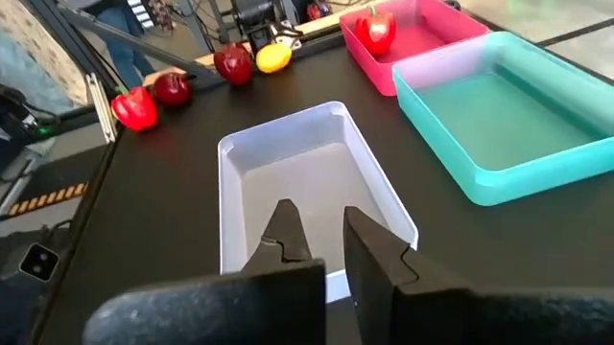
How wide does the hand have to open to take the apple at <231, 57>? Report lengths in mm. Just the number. 94
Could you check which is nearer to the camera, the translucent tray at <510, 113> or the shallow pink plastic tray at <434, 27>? translucent tray
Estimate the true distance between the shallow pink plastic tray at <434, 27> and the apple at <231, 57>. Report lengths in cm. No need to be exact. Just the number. 46
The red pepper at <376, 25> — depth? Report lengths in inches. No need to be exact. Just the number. 26
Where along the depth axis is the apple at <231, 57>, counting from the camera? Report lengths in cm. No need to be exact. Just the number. 70
